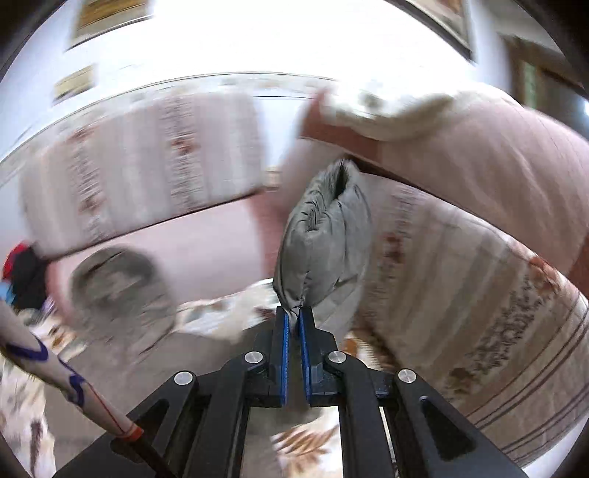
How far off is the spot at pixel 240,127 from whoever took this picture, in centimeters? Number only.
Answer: 50.6
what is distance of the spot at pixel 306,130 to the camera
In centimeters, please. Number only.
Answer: 67.9
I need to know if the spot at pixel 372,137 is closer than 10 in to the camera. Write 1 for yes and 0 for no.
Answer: 0
